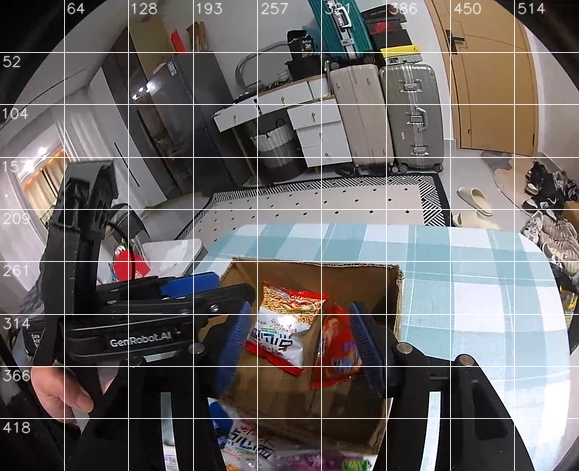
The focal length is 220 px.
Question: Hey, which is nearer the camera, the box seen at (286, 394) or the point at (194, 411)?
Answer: The point at (194, 411).

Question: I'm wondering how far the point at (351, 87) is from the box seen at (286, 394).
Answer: 1.531 m.

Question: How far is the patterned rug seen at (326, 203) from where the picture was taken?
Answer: 1.393 m.

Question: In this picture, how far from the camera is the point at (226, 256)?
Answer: 0.446 m.

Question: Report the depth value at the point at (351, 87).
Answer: 1.104 m.

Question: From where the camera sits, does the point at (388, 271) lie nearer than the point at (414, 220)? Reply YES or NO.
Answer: YES.

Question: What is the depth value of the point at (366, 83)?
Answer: 1.048 m.

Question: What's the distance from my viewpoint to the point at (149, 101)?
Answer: 1.457 m.

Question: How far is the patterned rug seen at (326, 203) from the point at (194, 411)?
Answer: 1.407 m.

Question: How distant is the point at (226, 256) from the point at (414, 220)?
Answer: 0.963 m.

